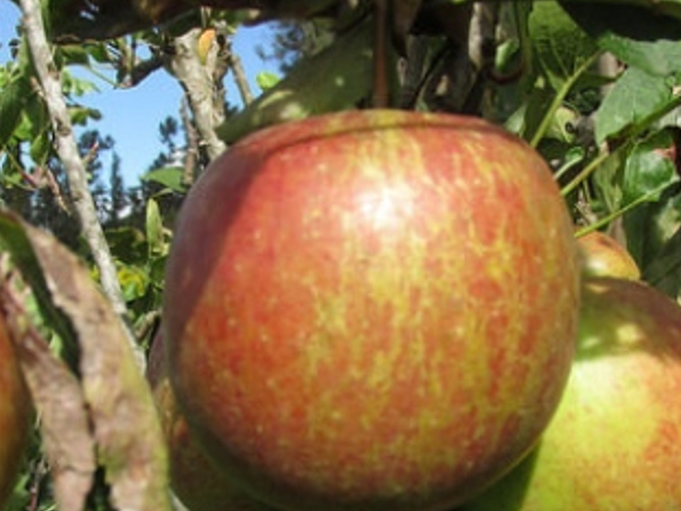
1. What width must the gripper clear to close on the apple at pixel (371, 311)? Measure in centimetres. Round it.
8 centimetres.
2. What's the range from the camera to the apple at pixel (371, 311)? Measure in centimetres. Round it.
34 centimetres.
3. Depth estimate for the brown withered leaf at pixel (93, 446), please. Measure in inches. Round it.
12 inches.
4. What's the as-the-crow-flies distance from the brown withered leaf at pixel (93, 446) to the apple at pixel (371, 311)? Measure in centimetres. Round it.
6 centimetres.
